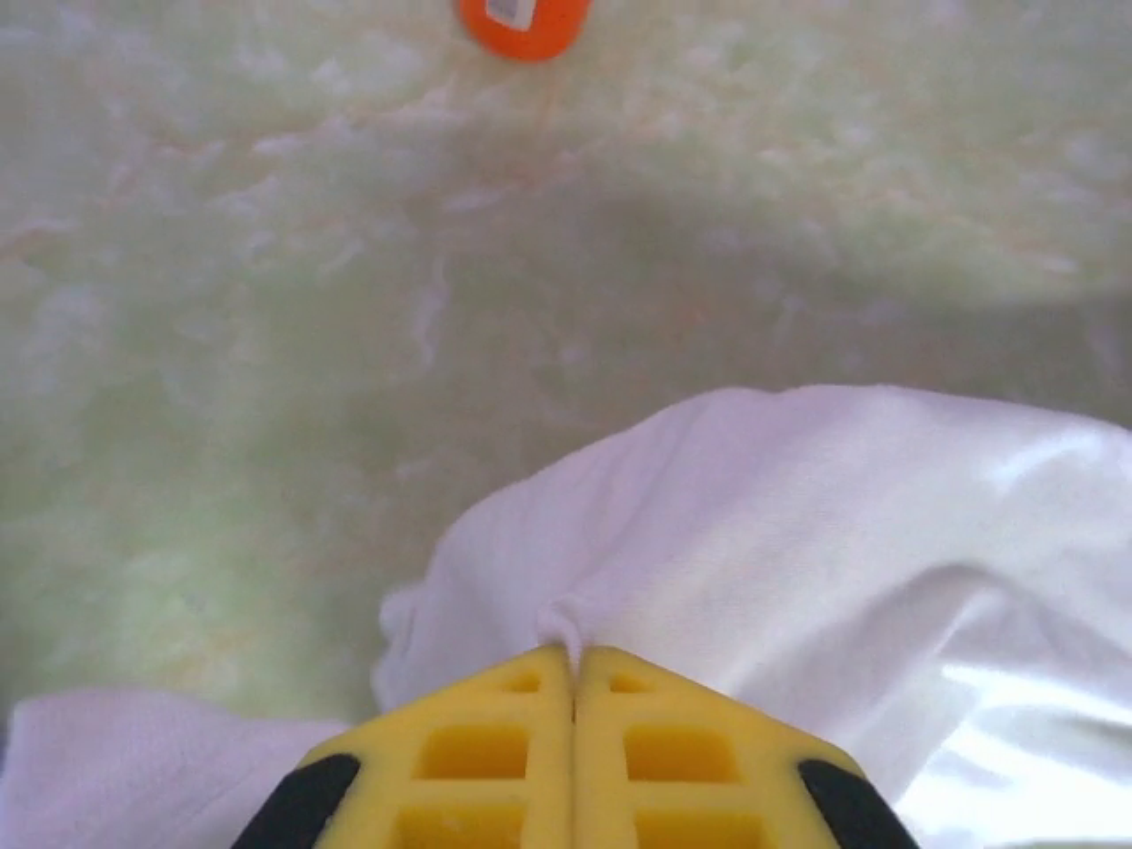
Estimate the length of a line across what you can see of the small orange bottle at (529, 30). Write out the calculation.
Physical size ≈ 4.0 cm
Edge pixels: (471, 30), (579, 30)
Apparent size = 579 - 471 = 108 px
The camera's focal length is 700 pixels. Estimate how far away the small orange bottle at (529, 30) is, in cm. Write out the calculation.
Distance from the camera = focal length × physical size / apparent size = 700 × 4.0 / 108 = 25.9 cm
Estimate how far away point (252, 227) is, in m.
0.243
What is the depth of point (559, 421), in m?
0.264
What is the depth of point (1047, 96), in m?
0.328
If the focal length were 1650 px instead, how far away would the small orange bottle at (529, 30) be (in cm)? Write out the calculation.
Distance from the camera = focal length × physical size / apparent size = 1650 × 4.0 / 108 = 61.1 cm
